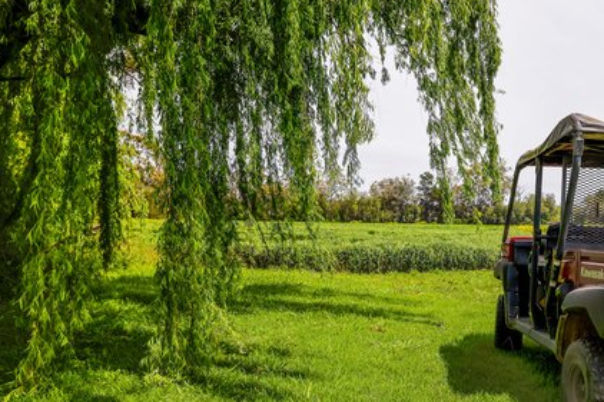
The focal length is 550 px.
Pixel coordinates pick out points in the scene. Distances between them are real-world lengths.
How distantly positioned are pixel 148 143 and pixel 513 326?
4.32 metres

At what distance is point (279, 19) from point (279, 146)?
1.93 metres

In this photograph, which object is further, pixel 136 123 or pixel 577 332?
pixel 136 123

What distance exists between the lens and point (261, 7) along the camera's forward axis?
213 inches

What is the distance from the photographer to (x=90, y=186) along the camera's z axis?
463cm

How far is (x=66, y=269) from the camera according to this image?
4.22 meters

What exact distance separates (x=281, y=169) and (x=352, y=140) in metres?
1.20

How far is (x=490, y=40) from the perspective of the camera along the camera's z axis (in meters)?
7.80

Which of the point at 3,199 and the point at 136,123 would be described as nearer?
the point at 136,123

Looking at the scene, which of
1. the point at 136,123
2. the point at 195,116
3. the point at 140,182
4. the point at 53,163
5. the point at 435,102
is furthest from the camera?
the point at 140,182

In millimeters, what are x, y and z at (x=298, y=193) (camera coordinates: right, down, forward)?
(-7, -66, 6032)

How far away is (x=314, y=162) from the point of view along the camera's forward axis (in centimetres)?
649

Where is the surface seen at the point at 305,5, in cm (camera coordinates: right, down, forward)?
(7, -178, 530)

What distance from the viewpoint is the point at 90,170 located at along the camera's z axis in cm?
447

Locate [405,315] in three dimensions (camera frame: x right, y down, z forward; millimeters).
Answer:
(1856, 2042, 9596)

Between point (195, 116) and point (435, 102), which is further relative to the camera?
point (435, 102)

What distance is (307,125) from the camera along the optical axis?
669cm

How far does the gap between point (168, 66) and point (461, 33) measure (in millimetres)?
4793

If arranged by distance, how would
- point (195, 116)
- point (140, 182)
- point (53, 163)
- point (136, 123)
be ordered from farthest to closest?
point (140, 182), point (136, 123), point (195, 116), point (53, 163)

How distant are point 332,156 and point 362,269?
11931mm

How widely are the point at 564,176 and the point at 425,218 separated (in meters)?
68.3

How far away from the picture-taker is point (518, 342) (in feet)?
21.8

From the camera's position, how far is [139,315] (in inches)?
335
